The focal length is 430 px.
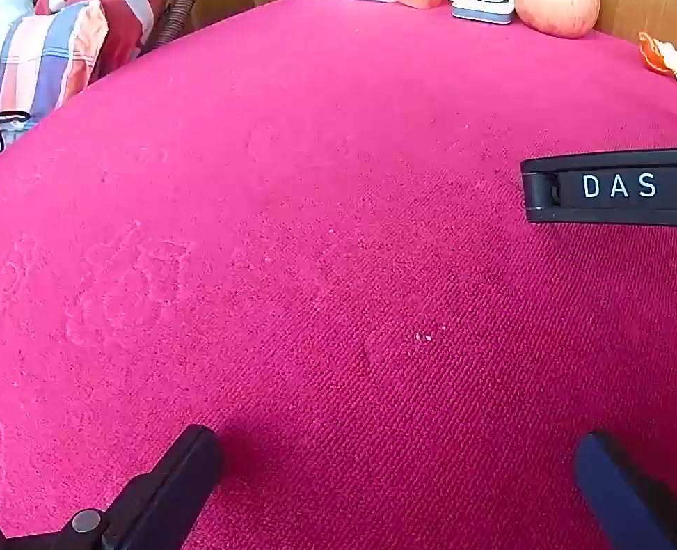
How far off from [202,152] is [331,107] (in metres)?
0.078

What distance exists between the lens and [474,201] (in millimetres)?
172

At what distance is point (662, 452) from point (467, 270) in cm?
9.2

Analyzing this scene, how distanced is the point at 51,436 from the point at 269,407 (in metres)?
0.085

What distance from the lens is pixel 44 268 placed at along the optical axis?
0.582 ft

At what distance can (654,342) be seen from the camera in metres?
0.118

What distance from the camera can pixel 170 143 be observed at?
0.235 meters

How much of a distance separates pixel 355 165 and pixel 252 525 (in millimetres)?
155

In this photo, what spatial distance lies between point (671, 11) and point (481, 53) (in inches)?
9.41

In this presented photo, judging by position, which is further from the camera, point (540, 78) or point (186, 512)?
point (540, 78)

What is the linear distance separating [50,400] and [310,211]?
129 millimetres

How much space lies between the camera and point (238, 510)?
102 mm

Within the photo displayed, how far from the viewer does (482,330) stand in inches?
5.14

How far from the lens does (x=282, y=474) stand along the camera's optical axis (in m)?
0.108

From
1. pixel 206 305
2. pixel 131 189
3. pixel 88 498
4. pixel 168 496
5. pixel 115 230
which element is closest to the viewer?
pixel 168 496

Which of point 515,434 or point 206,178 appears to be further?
point 206,178

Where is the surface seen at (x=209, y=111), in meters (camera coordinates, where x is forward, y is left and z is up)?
(0.257, 0.086, 0.107)

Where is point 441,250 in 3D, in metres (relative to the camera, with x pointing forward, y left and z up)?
(0.155, -0.038, 0.009)

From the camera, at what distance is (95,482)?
4.26 inches

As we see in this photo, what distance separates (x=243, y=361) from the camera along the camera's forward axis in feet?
0.435

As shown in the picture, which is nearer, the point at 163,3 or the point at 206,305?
the point at 206,305

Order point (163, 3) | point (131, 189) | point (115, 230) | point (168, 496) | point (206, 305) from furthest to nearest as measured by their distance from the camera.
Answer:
1. point (163, 3)
2. point (131, 189)
3. point (115, 230)
4. point (206, 305)
5. point (168, 496)

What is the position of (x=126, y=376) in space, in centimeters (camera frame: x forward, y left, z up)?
(13.3, 7.4, -3.3)
